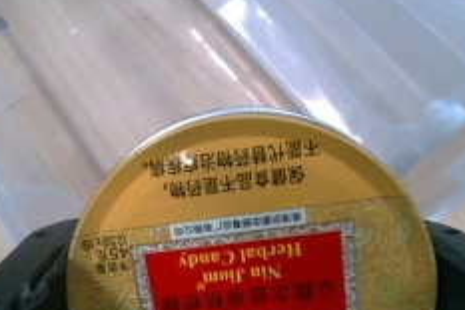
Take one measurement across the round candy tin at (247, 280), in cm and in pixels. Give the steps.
True size ≈ 5.9 cm
Edge pixels: (68, 280), (434, 280)
Size in the image = 434 − 68 = 366 px
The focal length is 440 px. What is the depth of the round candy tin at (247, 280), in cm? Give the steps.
Distance = focal length × true size ÷ size in the image = 440 × 5.9 ÷ 366 = 7.1 cm
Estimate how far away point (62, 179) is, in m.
0.274
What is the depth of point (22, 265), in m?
0.074
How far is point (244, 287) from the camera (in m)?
0.070
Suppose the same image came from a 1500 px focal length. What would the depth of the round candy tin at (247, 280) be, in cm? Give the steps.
Distance = focal length × true size ÷ size in the image = 1500 × 5.9 ÷ 366 = 24.2 cm
